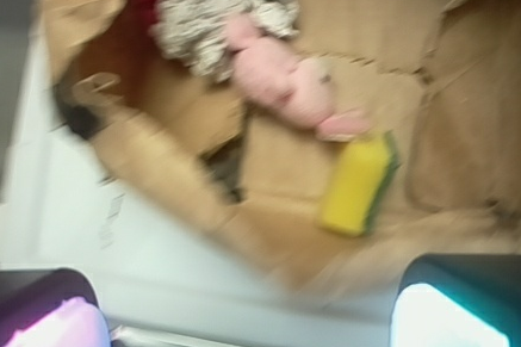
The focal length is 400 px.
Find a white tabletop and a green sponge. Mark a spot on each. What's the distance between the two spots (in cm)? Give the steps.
White tabletop: at (78, 221), depth: about 27.4 cm
Green sponge: at (359, 186), depth: about 20.9 cm
Offset in the image plane: about 18.0 cm
Depth offset = 27.4 - 20.9 = 6.5 cm
Distance = sqrt(offset in the image plane^2 + depth offset^2) = sqrt(18.0^2 + 6.5^2) = 19.1 cm
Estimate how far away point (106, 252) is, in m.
0.270
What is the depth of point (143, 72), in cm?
26.9
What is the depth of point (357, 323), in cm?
24.4
